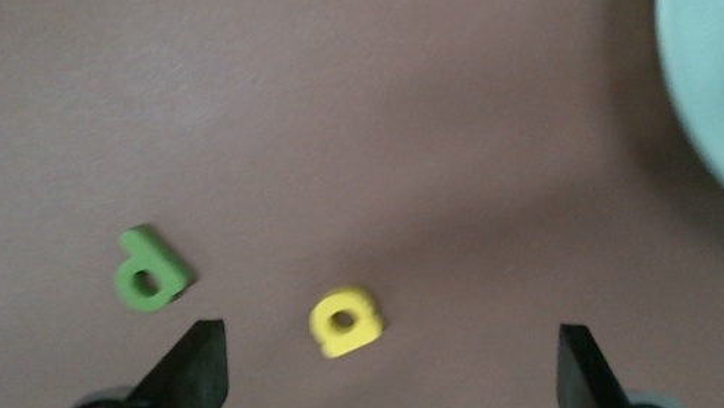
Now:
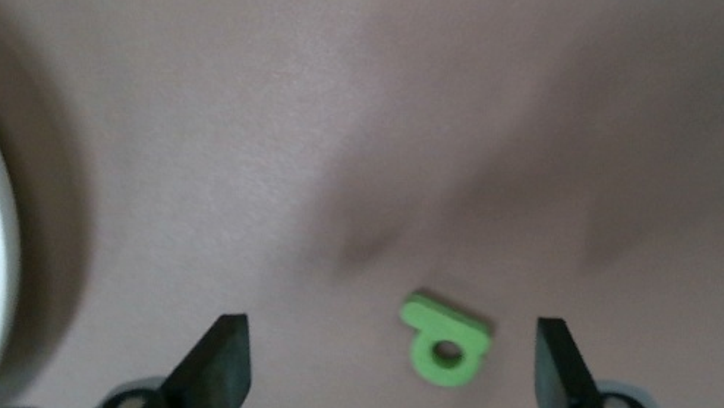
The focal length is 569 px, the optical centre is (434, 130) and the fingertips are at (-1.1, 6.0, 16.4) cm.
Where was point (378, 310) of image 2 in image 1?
[97, 229]
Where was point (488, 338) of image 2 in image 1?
[184, 282]
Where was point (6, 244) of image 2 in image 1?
out of view
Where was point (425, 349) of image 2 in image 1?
[128, 274]
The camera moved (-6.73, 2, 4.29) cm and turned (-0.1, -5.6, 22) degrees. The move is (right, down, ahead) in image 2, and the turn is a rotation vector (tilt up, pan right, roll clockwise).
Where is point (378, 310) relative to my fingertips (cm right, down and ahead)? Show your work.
In image 1: (97, 229)
Lens distortion: small
With the camera's turn undone = (97, 229) rotated by (0.1, 5.6, -22) degrees = (224, 327)
Parallax in x = 224 - 378 = -154 px
Pixels from centre = 224 - 434 = -210 px
Depth = (focal length * move right - pixels from centre * move ahead) / parallax = (569 * (-6.73) - (-210) * 4.29) / (-154) = (-3829.37 - (-900.9)) / (-154) = -2928.47 / (-154) = 19.0 cm
Right of the camera = (x - centre x) * depth / focal length = (378 - 434) * 19.0 / 569 = -1.9 cm
Down from the camera = (y - centre y) * depth / focal length = (310 - 130) * 19.0 / 569 = 6.0 cm
From the fingertips = (right, down, depth) - fingertips = (-1.9, 6.0, 19.0) - (-1.1, 6.0, 16.4) = (-0.8, 0.0, 2.6) cm
Between the fingers? no
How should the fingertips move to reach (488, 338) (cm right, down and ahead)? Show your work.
In image 1: (184, 282)
Lens distortion: small
With the camera's turn undone = (184, 282) rotated by (0.1, 5.6, -22) degrees = (318, 346)
Parallax in x = 318 - 488 = -170 px
Pixels from centre = 318 - 434 = -116 px
Depth = (focal length * move right - pixels from centre * move ahead) / parallax = (569 * (-6.73) - (-116) * 4.29) / (-170) = (-3829.37 - (-497.64)) / (-170) = -3331.73 / (-170) = 19.6 cm
Right of the camera = (x - centre x) * depth / focal length = (488 - 434) * 19.6 / 569 = 1.9 cm
Down from the camera = (y - centre y) * depth / focal length = (338 - 130) * 19.6 / 569 = 7.2 cm
From the fingertips = (right, down, depth) - fingertips = (1.9, 7.2, 19.6) - (-1.1, 6.0, 16.4) = (3.0, 1.2, 3.2) cm
Between the fingers? no
